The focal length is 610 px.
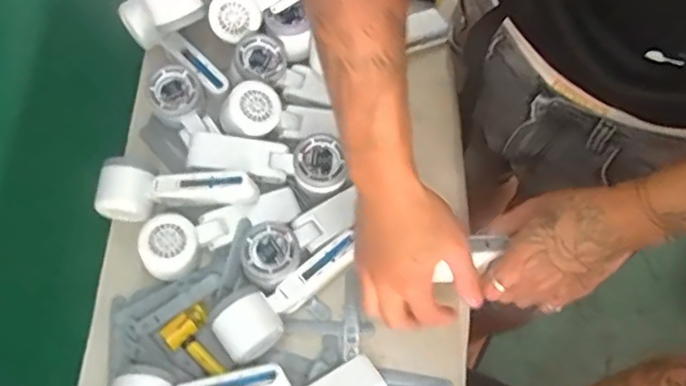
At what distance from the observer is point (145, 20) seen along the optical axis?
0.682 metres

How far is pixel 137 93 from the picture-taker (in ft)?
2.326

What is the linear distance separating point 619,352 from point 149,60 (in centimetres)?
115.2

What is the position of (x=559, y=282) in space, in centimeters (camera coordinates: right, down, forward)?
(18.3, 7.5, 51.1)

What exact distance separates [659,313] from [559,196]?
1.022m

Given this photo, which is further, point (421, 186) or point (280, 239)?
point (280, 239)

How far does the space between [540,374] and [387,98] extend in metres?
1.008

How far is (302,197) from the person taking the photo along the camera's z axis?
65.2 centimetres

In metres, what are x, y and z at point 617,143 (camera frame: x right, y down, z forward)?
(0.253, -0.046, 0.559)

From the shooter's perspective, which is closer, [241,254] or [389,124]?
[389,124]

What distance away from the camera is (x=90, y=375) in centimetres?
59.4

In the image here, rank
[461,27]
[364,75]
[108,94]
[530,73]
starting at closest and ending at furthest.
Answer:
[364,75] → [530,73] → [461,27] → [108,94]

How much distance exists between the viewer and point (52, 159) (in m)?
0.676

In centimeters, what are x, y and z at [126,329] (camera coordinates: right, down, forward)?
(-21.6, 13.6, 60.5)

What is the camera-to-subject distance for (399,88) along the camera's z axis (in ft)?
1.520

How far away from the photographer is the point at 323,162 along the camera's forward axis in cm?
63.2

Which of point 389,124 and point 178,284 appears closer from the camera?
point 389,124

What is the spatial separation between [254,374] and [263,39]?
0.356 metres

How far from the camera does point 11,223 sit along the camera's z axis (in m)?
0.647

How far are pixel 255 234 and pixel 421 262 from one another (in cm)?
17.8

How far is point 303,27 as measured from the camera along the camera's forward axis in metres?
0.677

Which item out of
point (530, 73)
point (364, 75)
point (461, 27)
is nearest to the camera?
point (364, 75)

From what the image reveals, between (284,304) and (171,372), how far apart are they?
12.3cm
